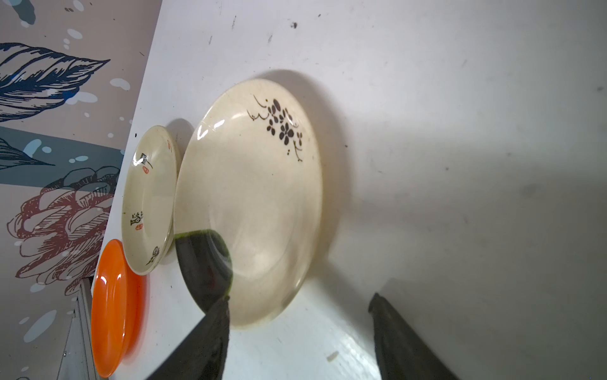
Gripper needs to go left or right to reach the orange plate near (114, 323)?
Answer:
For the orange plate near (114, 323), it's left.
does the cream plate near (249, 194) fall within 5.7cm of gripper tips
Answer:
No
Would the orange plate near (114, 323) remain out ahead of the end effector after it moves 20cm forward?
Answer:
No
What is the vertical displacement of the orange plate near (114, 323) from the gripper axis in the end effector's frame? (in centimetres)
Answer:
Move 19.9cm down.
